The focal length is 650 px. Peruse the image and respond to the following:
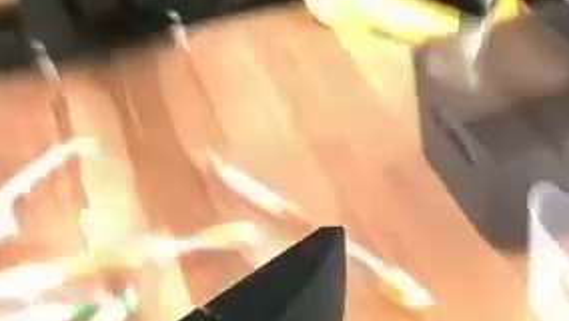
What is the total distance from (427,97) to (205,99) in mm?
198

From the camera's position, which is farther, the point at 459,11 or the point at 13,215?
the point at 13,215

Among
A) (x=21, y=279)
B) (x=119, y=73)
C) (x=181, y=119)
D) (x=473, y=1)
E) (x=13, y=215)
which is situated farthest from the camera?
(x=119, y=73)

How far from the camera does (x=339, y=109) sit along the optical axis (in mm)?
506

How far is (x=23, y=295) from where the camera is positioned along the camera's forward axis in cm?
42.0

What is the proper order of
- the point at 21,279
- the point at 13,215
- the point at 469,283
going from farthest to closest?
the point at 13,215, the point at 21,279, the point at 469,283

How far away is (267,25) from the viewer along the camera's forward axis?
23.42 inches

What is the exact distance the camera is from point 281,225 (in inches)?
17.09

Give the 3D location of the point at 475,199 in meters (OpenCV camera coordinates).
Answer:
(0.116, 0.024, 0.383)

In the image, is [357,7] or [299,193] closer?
[299,193]

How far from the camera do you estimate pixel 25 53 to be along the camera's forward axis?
0.578m

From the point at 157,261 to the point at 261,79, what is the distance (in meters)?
0.182

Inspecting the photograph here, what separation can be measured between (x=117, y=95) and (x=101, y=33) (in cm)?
7.3

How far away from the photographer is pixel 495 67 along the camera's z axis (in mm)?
518

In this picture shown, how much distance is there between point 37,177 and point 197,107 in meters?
0.119

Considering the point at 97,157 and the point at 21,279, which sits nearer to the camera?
the point at 21,279

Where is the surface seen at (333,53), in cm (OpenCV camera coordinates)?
(4.3, -9.2, 55.6)

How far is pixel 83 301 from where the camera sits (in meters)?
0.412

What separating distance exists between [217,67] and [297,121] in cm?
9.8

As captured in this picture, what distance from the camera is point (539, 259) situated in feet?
1.067

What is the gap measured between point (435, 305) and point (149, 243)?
0.185 m

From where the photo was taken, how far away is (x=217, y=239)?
1.416 feet

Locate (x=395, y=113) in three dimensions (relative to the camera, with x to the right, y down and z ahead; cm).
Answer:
(8.7, -3.6, 49.5)
